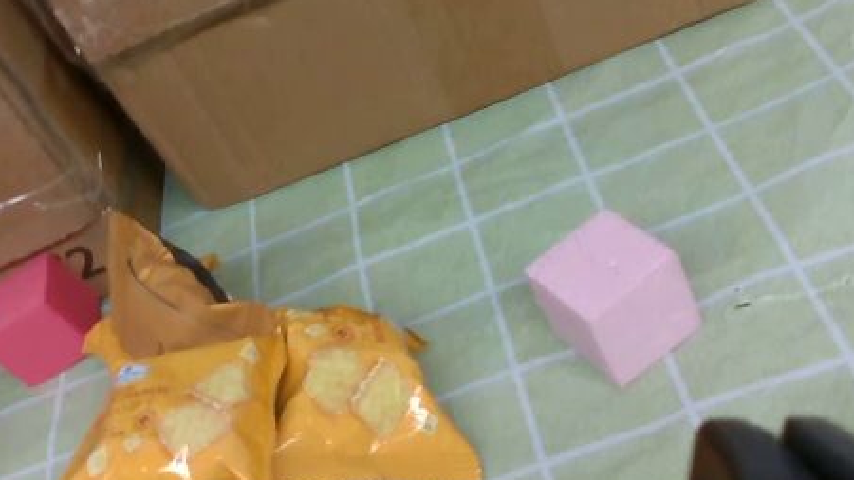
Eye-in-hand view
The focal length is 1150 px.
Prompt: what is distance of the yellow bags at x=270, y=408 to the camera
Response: 36.6 cm

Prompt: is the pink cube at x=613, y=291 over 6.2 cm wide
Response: No

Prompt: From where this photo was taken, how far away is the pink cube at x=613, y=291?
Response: 36.5 cm

